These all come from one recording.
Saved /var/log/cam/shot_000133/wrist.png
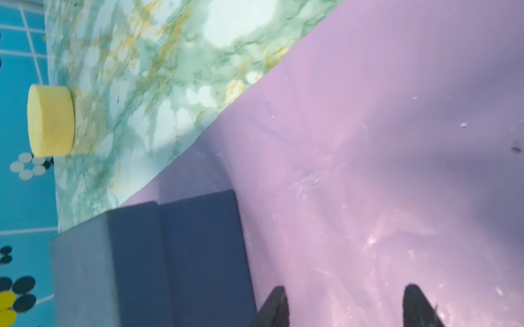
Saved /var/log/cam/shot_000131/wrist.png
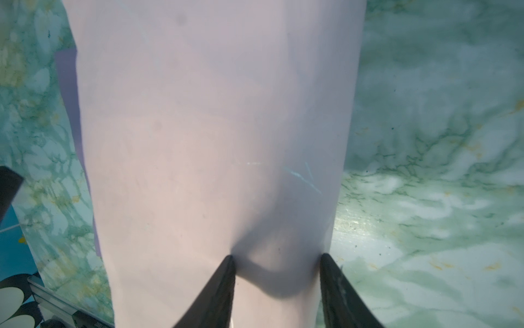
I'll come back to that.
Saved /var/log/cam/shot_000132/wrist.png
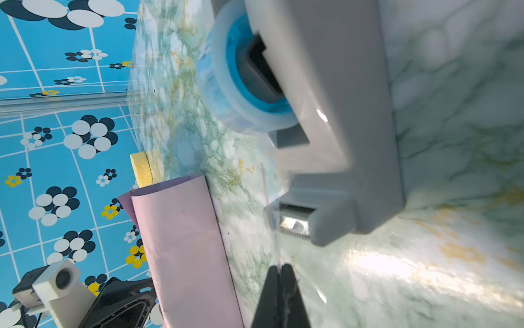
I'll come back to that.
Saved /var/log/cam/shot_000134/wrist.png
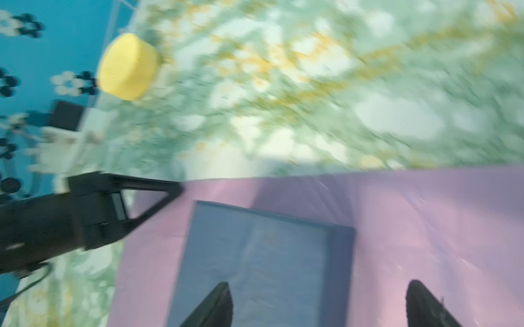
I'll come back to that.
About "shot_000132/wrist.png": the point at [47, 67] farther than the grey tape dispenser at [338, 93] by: 0.52 m.
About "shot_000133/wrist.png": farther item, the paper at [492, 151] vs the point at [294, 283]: The point at [294, 283].
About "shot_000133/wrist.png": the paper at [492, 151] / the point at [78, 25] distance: 0.55 m.
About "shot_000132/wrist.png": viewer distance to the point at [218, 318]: 0.29 m.
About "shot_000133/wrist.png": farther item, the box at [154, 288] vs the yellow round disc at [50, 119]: The yellow round disc.
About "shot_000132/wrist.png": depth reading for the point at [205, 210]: 0.29 m.
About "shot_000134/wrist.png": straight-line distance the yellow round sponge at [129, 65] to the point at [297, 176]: 0.34 m.
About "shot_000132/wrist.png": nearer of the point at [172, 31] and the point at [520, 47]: The point at [520, 47].
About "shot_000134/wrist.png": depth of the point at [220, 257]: 0.21 m.
